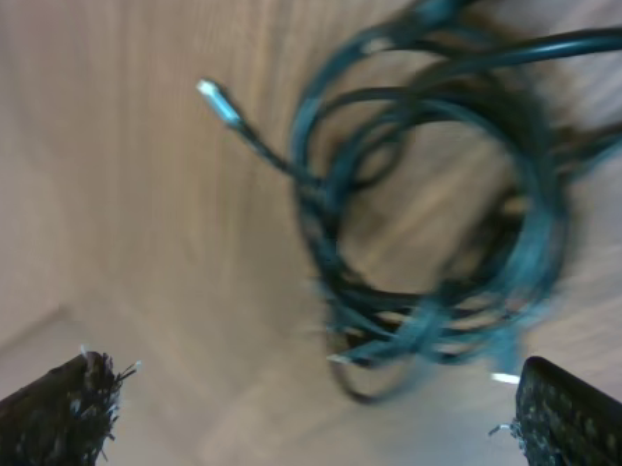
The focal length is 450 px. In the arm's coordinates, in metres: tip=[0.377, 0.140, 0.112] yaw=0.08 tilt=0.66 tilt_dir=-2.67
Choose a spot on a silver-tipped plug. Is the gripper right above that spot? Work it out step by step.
Silver-tipped plug: pixel (209, 89)
Going straight down, the gripper lands at: (503, 155)
Error right in the picture ≈ -0.172 m
Error up in the picture ≈ -0.021 m (as if seen from straight overhead; perspective puts the point's pixel above the landing spot)
Picture right, in the arm's axes = (cos(yaw), sin(yaw)) = (cos(0.08), sin(0.08)) = (0.997, 0.080)
Picture up, in the arm's axes = (-sin(yaw), cos(yaw)) = (-0.080, 0.997)
Move = error right × picture right + error up × picture up = -0.172 × (0.997, 0.080) + (-0.021) × (-0.080, 0.997) = (-0.170, -0.035) m
Target = tip + move = (0.377, 0.140) + (-0.170, -0.035) = (0.207, 0.105) m
Distance to move = √((-0.170)² + (-0.035)²) = 0.174 m
Lined up (within 0.02 m)? 0.174 ≥ 0.02, so no
